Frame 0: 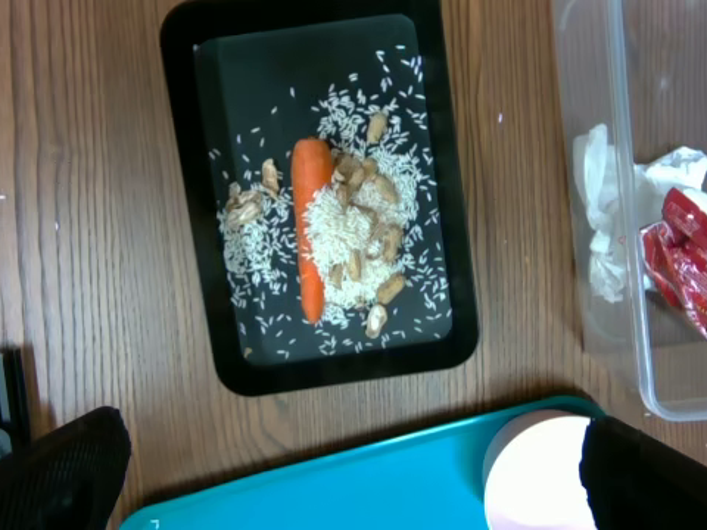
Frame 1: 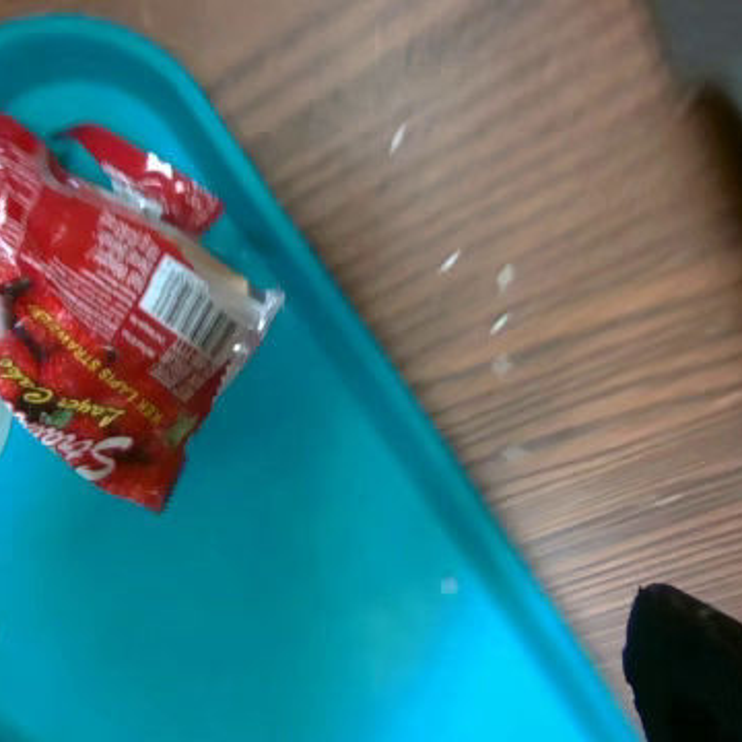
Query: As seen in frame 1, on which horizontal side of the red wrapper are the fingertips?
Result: Right
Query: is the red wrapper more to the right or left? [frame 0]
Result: Right
